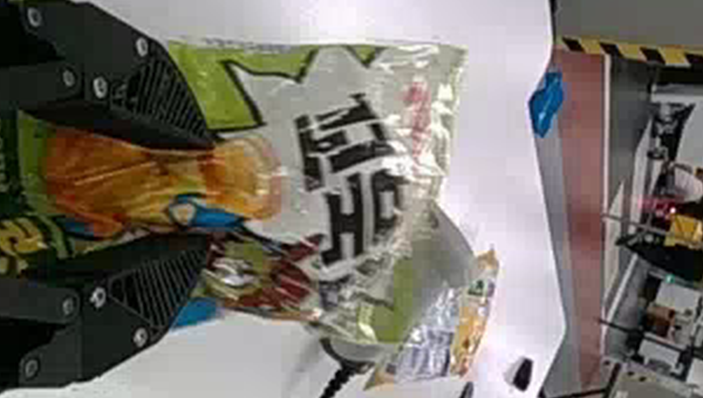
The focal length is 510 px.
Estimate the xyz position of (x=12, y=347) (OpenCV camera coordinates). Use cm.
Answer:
(-8.4, 3.7, 12.8)

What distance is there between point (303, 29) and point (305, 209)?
6.98 inches

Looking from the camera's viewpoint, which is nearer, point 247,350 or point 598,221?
point 247,350

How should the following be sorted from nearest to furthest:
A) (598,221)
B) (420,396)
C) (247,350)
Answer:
(247,350), (420,396), (598,221)

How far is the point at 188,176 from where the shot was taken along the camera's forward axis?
0.189 m

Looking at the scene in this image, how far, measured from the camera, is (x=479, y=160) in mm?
611

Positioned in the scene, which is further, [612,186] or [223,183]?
[612,186]

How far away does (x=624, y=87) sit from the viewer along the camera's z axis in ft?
14.909

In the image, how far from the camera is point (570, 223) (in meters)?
4.355

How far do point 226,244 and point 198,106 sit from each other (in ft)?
0.180

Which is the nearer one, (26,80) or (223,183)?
(26,80)

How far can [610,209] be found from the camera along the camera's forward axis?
5.574m

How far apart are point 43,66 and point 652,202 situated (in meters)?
8.189

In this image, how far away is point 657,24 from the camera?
2190mm

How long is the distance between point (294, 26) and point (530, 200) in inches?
25.75

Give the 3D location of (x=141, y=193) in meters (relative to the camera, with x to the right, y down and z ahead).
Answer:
(-0.076, -0.002, 0.185)

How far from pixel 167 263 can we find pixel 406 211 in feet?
0.304

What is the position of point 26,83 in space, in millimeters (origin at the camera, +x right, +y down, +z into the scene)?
(-83, -30, 132)

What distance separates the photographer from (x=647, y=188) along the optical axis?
690.0 cm

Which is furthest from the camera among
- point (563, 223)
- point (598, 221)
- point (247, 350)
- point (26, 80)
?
point (598, 221)

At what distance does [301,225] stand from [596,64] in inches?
153.07

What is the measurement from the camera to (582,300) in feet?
18.661

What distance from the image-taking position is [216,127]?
0.644 ft
